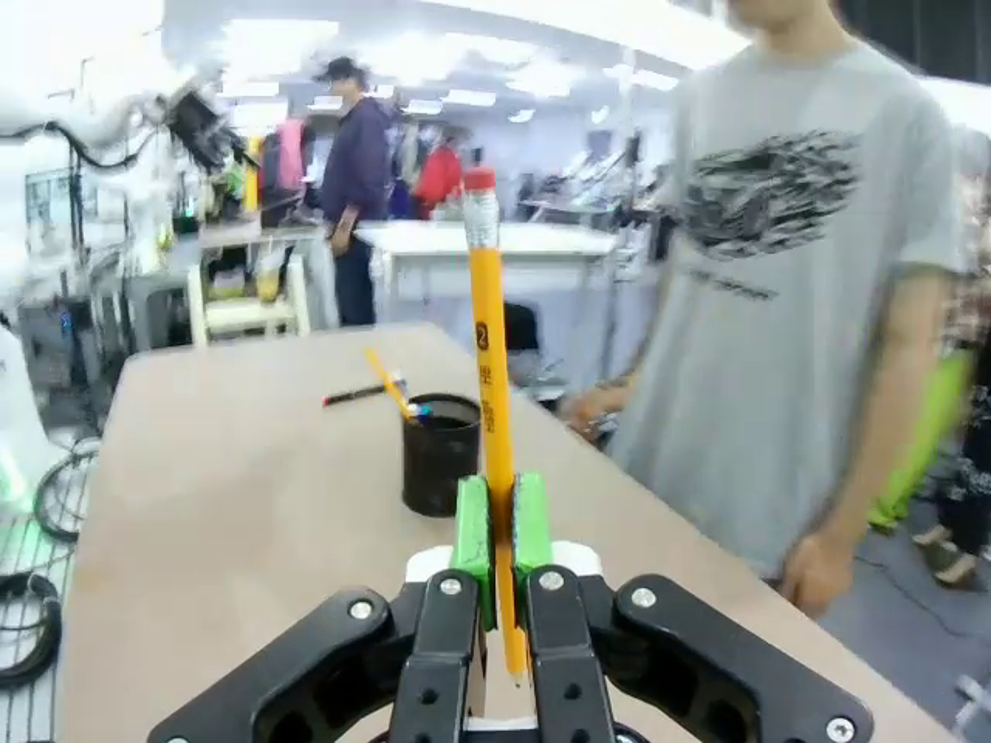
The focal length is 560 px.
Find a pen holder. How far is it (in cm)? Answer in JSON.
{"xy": [438, 440], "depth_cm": 50.3}
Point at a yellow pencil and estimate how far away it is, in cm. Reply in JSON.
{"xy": [490, 349], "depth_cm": 12.6}
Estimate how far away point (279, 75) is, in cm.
377.7
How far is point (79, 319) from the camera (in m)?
2.030
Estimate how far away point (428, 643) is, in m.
0.087
